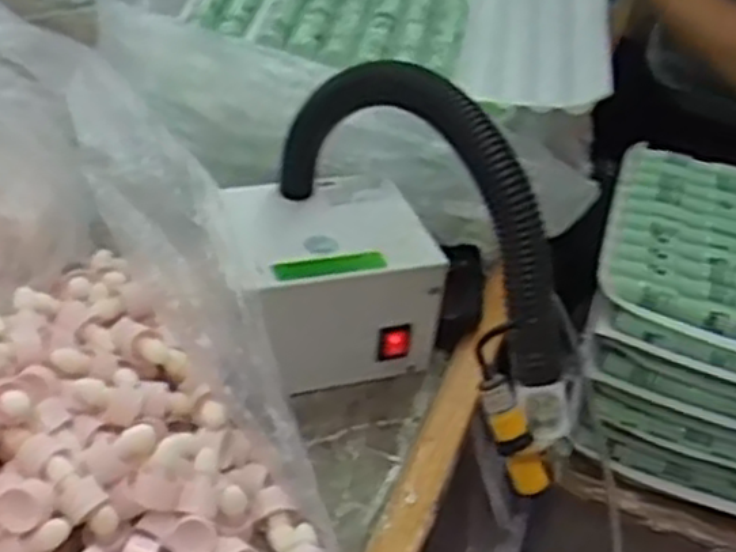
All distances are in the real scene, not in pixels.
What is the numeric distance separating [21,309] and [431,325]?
28.7 centimetres

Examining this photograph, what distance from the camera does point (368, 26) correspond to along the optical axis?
83.0 centimetres

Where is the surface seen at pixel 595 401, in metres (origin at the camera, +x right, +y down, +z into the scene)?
(0.213, 0.117, 0.888)

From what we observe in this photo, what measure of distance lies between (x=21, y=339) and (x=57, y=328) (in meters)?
0.031

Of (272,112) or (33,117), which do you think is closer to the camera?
(33,117)

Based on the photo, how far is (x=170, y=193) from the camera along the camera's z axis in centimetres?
58.8

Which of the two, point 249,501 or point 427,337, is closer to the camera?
point 249,501

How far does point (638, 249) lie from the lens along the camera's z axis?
2.892ft

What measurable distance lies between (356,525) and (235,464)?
0.089 metres

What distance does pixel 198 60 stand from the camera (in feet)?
2.424

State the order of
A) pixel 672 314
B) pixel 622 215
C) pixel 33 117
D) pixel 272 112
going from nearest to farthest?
pixel 33 117 < pixel 272 112 < pixel 672 314 < pixel 622 215

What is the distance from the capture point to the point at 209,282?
587 millimetres

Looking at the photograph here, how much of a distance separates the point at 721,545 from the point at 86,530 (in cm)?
60.8

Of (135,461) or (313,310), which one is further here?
(313,310)

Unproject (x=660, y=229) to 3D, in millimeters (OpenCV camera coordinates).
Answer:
(279, -45, 911)

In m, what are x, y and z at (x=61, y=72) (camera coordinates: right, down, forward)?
(-0.205, -0.136, 0.640)

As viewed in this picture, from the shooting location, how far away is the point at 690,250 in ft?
2.902

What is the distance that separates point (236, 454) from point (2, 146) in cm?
27.1

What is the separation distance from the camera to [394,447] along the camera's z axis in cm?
66.5

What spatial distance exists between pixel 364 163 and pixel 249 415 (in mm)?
253

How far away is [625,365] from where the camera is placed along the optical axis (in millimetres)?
848

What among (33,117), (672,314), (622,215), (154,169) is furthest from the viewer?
(622,215)

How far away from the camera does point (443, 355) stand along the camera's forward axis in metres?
0.744
